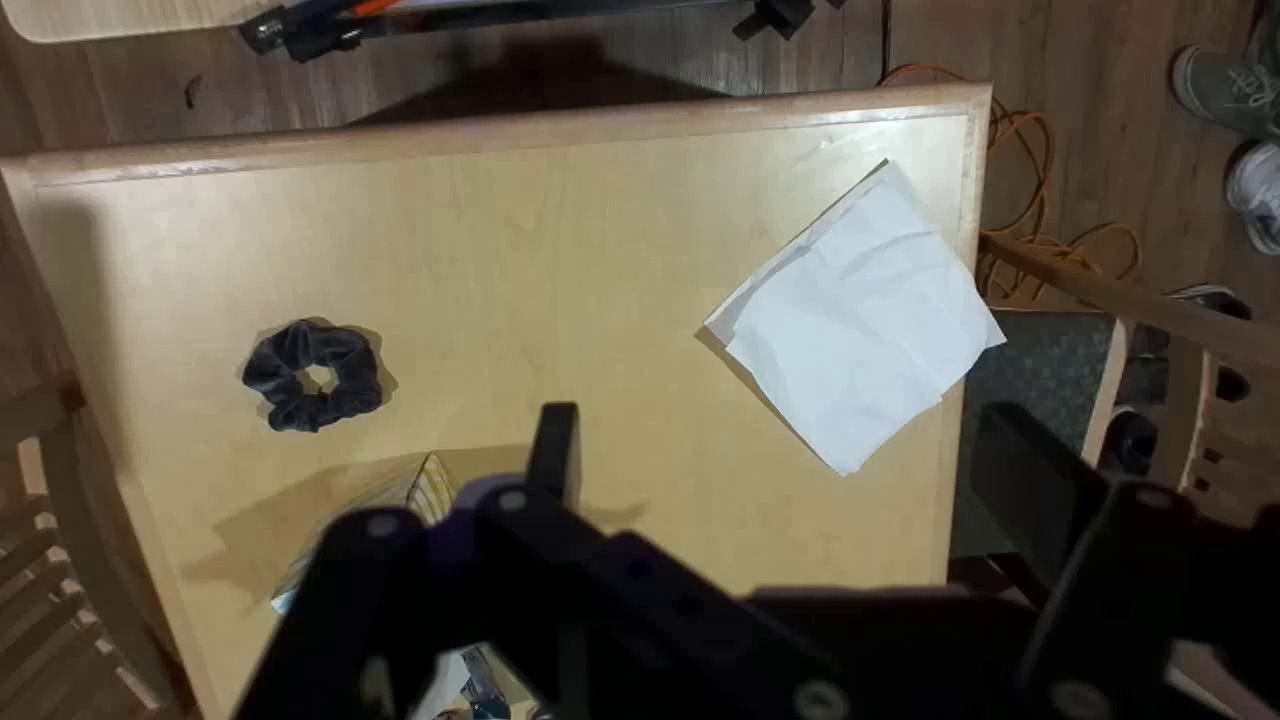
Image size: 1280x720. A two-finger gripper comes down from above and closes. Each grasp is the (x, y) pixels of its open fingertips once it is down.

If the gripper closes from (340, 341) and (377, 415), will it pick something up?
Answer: No

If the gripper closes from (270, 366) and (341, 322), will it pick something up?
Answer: No

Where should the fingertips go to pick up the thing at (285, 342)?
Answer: [[253, 329], [325, 379]]

